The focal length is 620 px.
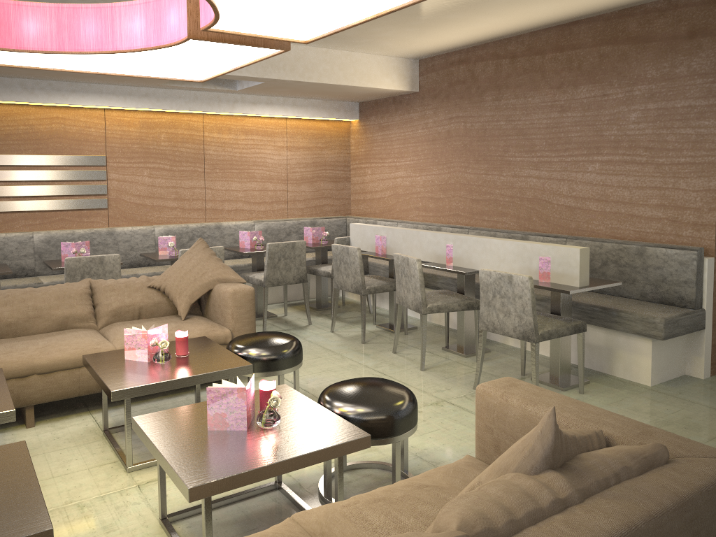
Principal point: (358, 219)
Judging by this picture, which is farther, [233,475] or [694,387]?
[694,387]

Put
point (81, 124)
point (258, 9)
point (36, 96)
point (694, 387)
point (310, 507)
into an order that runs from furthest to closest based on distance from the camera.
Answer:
point (81, 124) → point (36, 96) → point (694, 387) → point (310, 507) → point (258, 9)

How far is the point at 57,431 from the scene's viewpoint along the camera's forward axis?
10.6ft

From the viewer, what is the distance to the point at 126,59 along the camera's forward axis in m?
3.05

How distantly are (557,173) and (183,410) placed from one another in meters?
3.59

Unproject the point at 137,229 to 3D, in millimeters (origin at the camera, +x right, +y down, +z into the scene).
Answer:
(-2115, 94, 5926)

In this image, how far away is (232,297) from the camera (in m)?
3.86

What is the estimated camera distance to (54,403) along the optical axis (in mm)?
3652

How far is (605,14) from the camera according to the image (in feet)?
14.9

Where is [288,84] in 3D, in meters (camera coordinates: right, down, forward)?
(-0.65, -1.26, 5.79)

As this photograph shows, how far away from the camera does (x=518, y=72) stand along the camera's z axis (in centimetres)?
524

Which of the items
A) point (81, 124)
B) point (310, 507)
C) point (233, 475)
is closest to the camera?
point (233, 475)

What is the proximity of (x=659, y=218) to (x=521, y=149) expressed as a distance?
133 cm

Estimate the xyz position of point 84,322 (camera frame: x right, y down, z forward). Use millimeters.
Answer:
(-1692, 636, 3821)

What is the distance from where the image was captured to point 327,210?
24.0 ft

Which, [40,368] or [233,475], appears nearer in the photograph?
[233,475]

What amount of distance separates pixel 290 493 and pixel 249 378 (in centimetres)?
112

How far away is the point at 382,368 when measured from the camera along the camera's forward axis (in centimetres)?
425

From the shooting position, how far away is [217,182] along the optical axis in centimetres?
652

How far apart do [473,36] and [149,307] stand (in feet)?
11.2

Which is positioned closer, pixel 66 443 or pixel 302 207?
pixel 66 443

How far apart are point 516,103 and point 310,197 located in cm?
278

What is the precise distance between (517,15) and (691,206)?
71.9 inches
